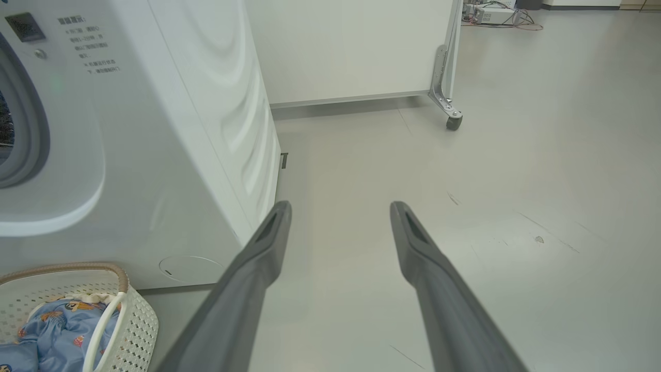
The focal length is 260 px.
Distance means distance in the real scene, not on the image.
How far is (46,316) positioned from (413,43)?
113.4 cm

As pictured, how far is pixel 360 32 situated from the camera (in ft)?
2.641

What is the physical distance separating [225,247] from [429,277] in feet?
1.302

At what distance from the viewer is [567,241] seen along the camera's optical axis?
55.0cm

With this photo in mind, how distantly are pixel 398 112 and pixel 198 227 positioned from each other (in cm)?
87.7

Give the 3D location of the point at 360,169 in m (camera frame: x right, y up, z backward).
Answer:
(0.098, 0.104, -0.781)

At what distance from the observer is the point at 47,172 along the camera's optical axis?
314 mm

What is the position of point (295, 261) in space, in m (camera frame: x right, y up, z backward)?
(-0.074, -0.128, -0.574)

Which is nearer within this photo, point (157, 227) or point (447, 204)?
point (157, 227)

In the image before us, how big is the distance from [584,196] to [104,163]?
98.0cm

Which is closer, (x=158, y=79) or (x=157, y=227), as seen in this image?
(x=158, y=79)

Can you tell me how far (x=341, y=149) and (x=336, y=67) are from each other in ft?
0.922

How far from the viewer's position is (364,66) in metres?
0.882

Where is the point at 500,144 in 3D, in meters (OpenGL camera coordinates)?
(0.555, 0.189, -0.815)

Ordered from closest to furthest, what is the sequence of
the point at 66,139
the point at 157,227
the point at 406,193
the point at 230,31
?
the point at 66,139
the point at 157,227
the point at 230,31
the point at 406,193

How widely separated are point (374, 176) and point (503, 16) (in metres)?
2.174

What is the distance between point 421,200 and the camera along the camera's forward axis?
0.675 m

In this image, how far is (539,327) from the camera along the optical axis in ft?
1.432

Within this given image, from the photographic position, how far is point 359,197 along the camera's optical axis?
0.698 m

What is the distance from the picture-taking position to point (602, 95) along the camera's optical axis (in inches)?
39.77

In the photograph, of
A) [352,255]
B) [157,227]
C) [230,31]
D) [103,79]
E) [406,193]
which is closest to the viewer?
[103,79]

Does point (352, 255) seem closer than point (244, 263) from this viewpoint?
No

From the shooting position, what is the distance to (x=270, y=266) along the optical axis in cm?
8.8
